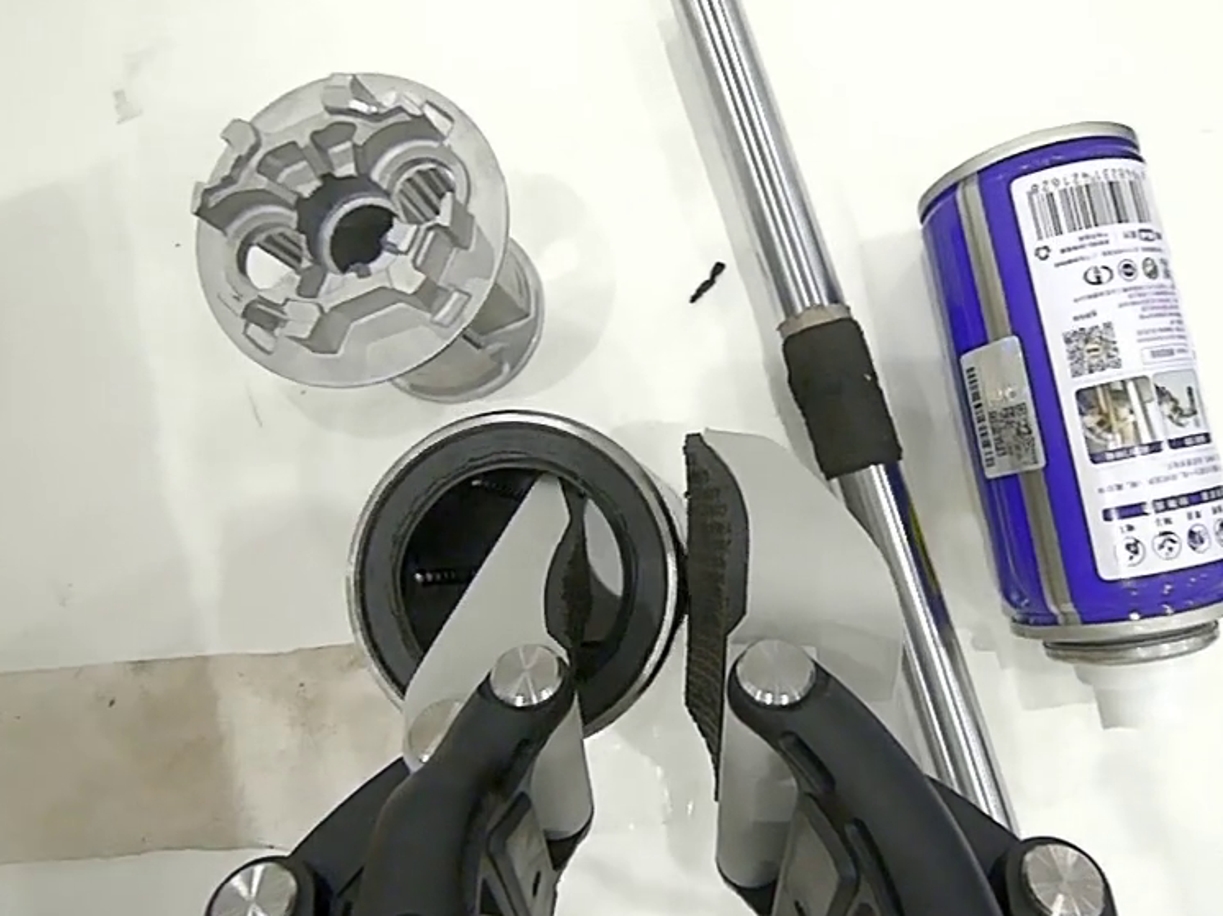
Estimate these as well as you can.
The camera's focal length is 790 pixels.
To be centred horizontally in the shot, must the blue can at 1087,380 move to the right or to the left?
left

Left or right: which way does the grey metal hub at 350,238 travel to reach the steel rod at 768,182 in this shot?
right

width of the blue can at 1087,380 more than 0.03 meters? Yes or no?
Yes

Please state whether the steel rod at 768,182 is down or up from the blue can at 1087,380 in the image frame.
up

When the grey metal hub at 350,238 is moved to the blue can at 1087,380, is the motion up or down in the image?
down

